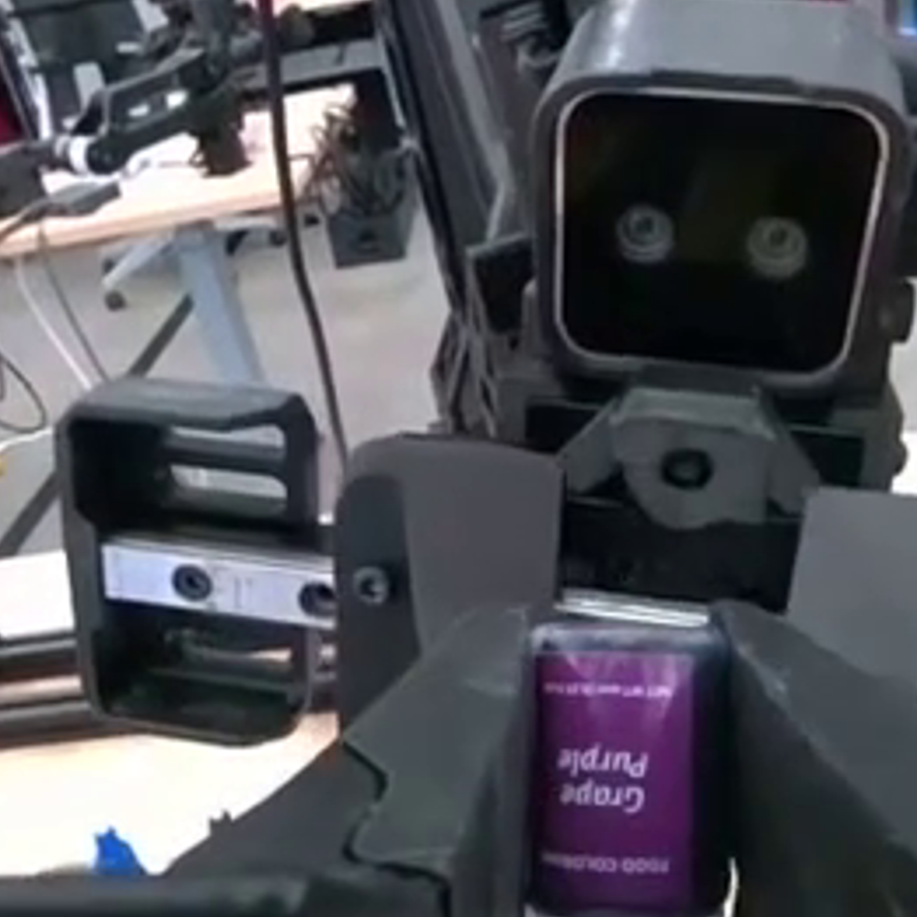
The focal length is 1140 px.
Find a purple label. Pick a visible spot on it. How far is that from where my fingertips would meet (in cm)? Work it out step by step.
Where the fingertips would meet: at (625, 663), depth ≈ 11.0 cm
Purple label: at (617, 698), depth ≈ 9.1 cm
Forward = object depth − fingertip depth = 9.1 − 11.0 = -1.9 cm
Right of the fingertips ≈ -0.2 cm
Down from the fingertips ≈ 0.0 cm
Distance = √(forward² + right² + down²) = √((-1.9)² + (-0.2)² + 0.0²) = 1.9 cm
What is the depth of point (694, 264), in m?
0.168
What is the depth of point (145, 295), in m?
3.492
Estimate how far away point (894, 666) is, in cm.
13.5
